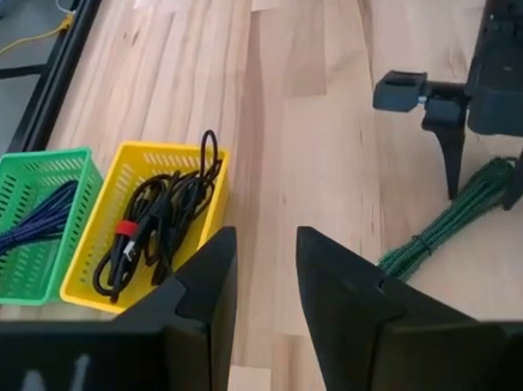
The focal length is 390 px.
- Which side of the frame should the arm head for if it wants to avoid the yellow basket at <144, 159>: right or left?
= right
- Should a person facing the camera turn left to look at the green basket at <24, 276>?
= no
